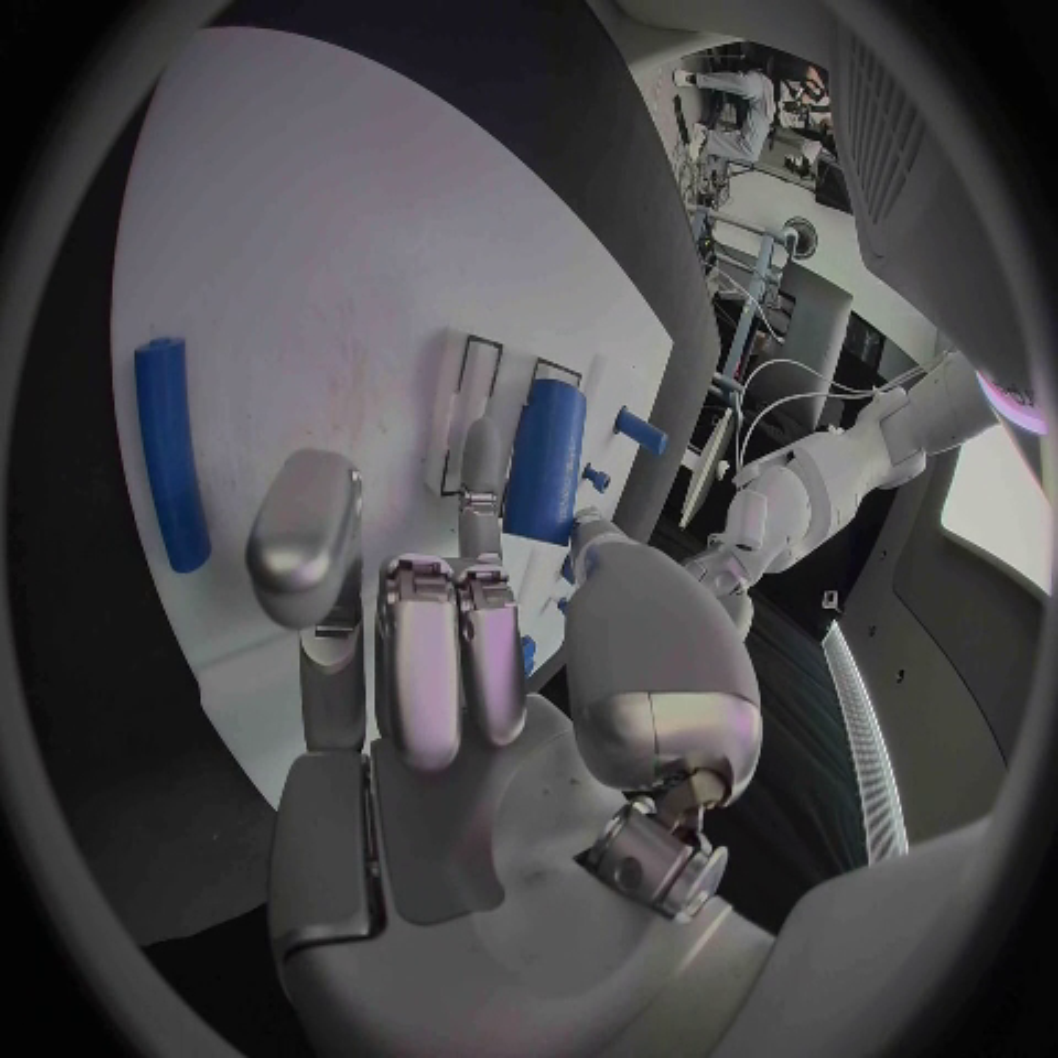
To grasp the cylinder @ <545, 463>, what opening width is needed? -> 2.9 centimeters
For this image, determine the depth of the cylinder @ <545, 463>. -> 12.8 centimeters
